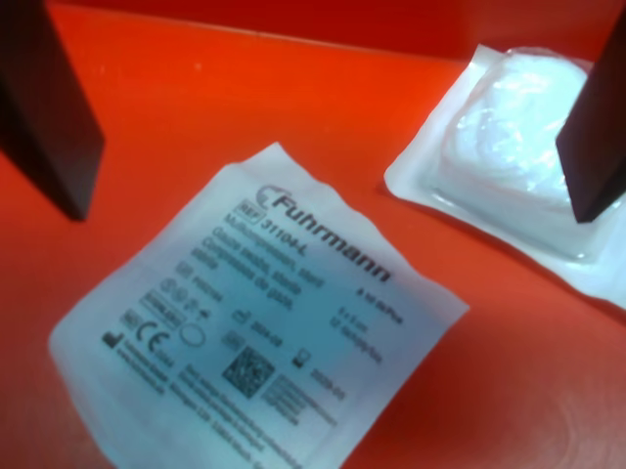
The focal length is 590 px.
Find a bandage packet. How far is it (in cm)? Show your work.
Pixel: (252, 341)
Opposite edges: (139, 252), (357, 443)
Size in the image = √((357 − 139)² + (443 − 252)²) = 290 px
Real size ≈ 6.9 cm
Distance = focal length × real size / size in the image = 590 × 6.9 / 290 = 14.0 cm
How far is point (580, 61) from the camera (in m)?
0.207
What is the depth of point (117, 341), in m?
0.135
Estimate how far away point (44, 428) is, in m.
0.152
